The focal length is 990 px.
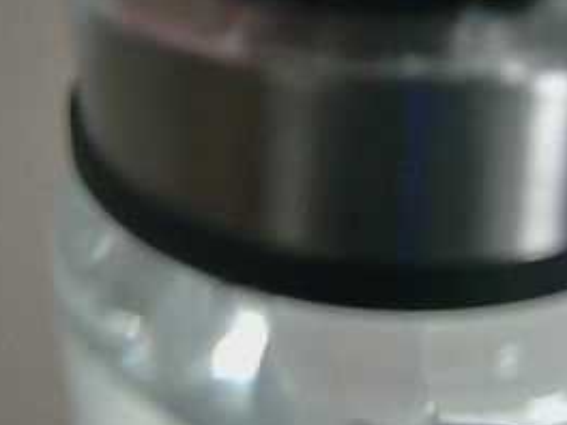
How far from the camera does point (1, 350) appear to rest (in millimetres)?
317

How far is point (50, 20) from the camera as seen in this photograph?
32.6 cm

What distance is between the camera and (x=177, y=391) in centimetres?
28.0

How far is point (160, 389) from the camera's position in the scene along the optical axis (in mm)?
283

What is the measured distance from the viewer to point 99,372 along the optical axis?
0.30 metres
